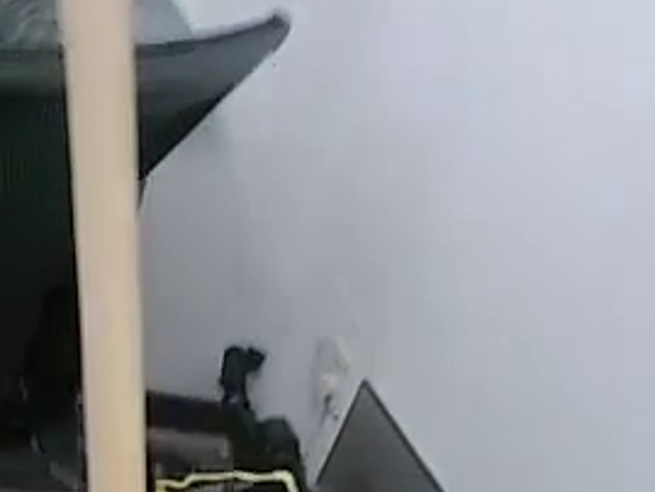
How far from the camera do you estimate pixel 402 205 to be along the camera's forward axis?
1367 millimetres

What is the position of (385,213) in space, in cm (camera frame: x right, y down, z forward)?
(7.1, -4.0, 139.2)

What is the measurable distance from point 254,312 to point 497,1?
0.594 meters

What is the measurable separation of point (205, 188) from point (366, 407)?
43.3 cm

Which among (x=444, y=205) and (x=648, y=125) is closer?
(x=648, y=125)

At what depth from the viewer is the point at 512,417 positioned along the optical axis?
110.6 cm

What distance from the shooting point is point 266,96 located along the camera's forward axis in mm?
1586

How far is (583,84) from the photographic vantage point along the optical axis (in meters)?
1.126

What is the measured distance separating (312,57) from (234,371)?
18.13 inches

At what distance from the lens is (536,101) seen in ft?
3.880

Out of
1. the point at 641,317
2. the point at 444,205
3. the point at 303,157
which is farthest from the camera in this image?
the point at 303,157

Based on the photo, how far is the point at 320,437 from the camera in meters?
1.424

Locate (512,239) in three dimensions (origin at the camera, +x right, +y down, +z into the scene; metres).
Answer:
(0.185, -0.005, 1.167)

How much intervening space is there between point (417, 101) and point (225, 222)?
1.201 ft

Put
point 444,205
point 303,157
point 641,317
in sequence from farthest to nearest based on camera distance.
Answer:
point 303,157
point 444,205
point 641,317

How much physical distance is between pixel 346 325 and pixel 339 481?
0.198 meters

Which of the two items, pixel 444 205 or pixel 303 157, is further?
pixel 303 157

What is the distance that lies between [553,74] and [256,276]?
2.004ft

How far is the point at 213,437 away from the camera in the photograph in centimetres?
157.0

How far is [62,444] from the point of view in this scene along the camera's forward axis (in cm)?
144.0

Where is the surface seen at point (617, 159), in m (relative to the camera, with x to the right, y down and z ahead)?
(0.259, -0.076, 1.062)

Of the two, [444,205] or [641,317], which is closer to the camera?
[641,317]

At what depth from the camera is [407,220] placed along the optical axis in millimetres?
1350
